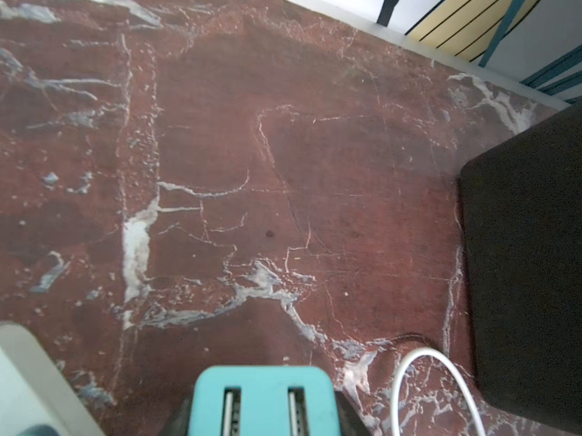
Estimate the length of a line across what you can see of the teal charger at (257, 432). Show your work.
True span ≈ 3.9 cm
Edge pixels: (188, 432), (340, 432)
Span in the image = 340 - 188 = 152 px
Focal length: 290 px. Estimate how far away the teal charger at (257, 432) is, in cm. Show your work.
Distance = focal length · true span / span in the image = 290 · 3.9 / 152 = 7.4 cm
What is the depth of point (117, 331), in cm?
11.8
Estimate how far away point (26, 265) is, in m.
0.113
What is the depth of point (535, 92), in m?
0.272
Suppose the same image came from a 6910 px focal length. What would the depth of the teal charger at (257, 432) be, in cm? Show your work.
Distance = focal length · true span / span in the image = 6910 · 3.9 / 152 = 177.3 cm
